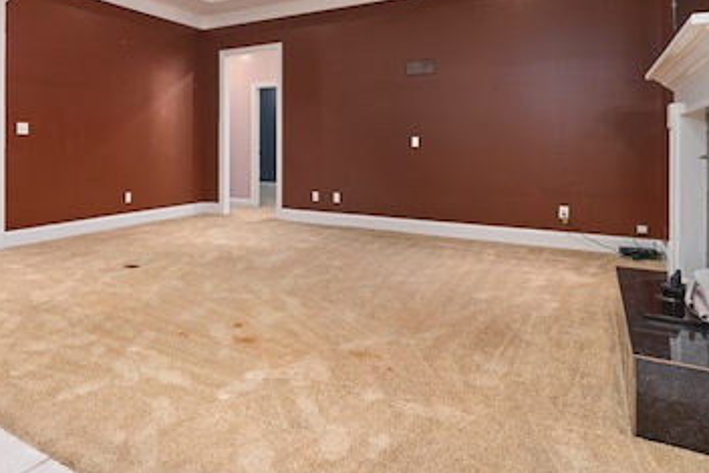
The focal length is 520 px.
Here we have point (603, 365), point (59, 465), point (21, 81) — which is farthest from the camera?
point (21, 81)

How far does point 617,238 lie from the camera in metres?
5.50

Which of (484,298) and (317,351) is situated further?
(484,298)

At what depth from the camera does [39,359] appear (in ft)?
7.60

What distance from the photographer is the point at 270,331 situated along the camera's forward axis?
9.60ft

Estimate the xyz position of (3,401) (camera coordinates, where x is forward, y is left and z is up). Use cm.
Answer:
(194, 140, -66)

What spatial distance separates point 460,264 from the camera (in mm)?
4719

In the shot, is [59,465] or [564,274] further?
[564,274]

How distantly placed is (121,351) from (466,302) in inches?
85.3

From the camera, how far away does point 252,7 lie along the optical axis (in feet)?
21.0

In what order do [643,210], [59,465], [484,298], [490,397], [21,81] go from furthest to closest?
[643,210], [21,81], [484,298], [490,397], [59,465]

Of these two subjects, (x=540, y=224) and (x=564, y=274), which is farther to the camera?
(x=540, y=224)

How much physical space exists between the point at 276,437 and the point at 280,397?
0.97ft

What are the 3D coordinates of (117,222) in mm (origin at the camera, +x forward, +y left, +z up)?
(5827, 2836, 158)

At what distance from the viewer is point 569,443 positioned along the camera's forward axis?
6.88 feet

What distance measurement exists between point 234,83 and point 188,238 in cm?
438

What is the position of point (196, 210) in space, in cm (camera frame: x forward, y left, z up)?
(716, 228, 38)

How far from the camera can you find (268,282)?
12.7 feet

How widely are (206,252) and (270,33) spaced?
3.36 meters

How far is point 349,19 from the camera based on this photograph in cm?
615

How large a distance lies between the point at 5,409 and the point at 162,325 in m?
1.05

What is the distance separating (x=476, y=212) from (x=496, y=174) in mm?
450

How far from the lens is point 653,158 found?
209 inches
